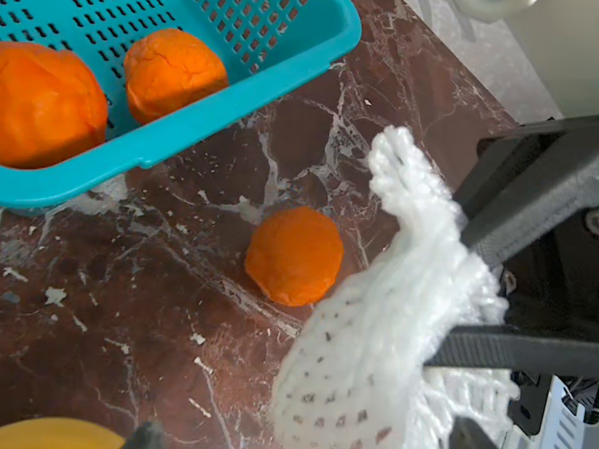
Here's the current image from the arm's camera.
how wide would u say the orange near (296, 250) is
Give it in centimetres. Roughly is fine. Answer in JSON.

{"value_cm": 6}

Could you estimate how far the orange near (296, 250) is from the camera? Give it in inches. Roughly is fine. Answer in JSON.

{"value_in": 11}

